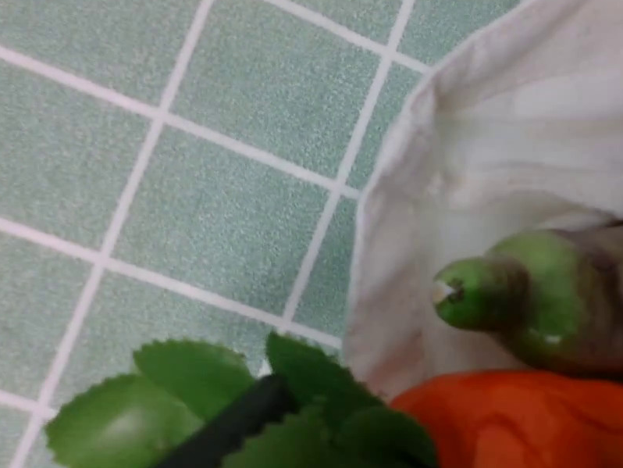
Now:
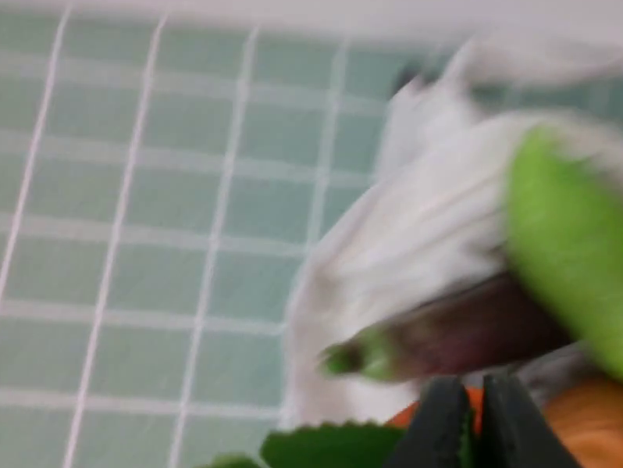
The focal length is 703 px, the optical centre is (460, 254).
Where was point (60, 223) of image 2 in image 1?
out of view
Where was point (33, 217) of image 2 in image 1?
out of view
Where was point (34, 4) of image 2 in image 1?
out of view
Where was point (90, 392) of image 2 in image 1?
out of view
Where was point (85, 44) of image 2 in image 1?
out of view
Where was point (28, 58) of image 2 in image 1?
out of view
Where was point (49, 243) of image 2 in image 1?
out of view
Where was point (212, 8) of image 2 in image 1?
out of view
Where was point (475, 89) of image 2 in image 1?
out of view
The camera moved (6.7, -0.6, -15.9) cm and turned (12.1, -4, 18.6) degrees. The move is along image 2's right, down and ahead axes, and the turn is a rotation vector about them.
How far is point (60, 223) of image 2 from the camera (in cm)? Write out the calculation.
Match in image 1: out of view, so can't triangulate
Estimated depth ~ 35.4 cm
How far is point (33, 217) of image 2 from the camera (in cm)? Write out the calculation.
Match in image 1: out of view, so can't triangulate
Estimated depth ~ 35.3 cm
